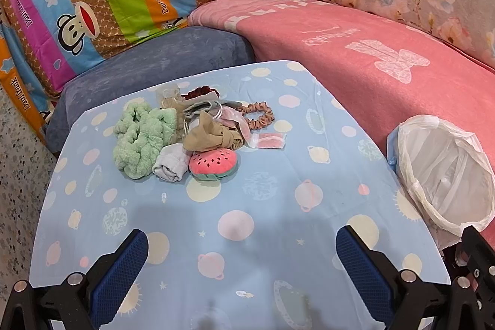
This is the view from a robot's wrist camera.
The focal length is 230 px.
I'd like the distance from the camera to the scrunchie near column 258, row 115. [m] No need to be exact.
0.45
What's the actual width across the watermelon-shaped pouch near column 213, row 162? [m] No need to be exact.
0.05
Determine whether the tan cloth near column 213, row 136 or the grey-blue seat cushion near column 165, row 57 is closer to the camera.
tan cloth
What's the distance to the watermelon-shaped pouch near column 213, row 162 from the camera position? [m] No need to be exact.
0.34
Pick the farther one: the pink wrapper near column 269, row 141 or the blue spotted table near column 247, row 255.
pink wrapper
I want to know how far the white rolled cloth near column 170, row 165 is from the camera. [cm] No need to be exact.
34
